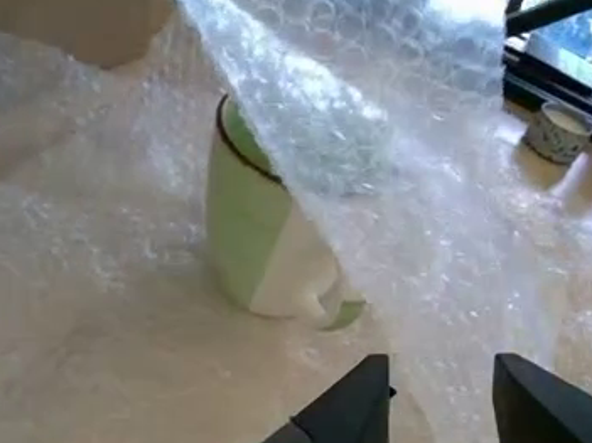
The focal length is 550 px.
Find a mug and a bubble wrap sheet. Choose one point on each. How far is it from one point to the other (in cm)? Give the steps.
Mug: pixel (559, 132), depth: about 55.4 cm
Bubble wrap sheet: pixel (48, 356), depth: about 25.1 cm
Offset across the image: about 38.8 cm
Depth offset = 55.4 - 25.1 = 30.3 cm
Total distance = sqrt(offset across the image^2 + depth offset^2) = sqrt(38.8^2 + 30.3^2) = 49.2 cm
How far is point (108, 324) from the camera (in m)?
0.27
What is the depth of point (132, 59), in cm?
42.9
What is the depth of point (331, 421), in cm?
7.5
